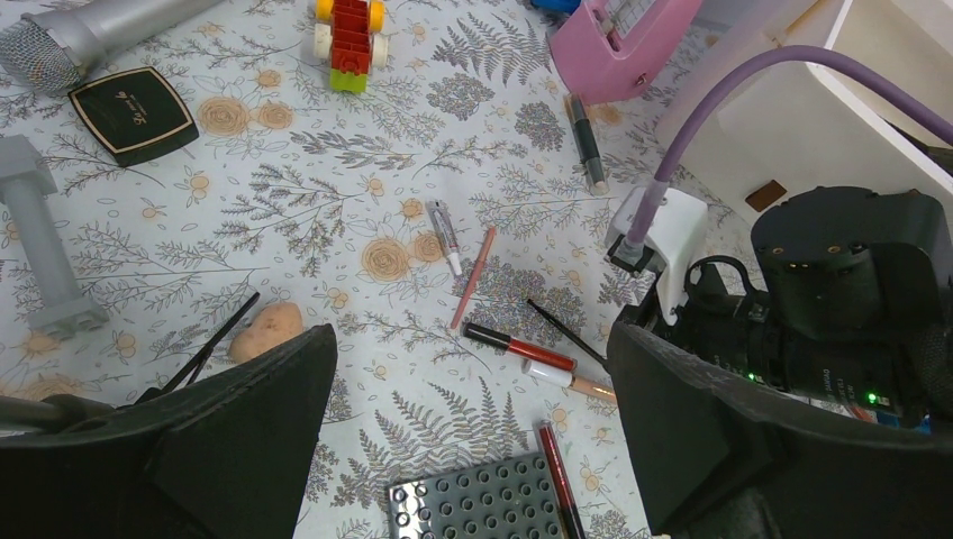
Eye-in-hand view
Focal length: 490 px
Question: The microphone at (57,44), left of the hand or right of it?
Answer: left

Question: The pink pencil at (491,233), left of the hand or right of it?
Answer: right

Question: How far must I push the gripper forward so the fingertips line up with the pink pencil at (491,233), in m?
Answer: approx. 0.236 meters

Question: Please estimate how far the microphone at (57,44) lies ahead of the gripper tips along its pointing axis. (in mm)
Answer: approx. 261 millimeters

